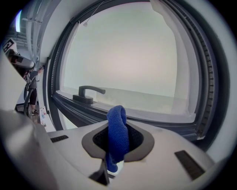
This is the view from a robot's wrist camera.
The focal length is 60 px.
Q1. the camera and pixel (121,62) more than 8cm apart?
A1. Yes.

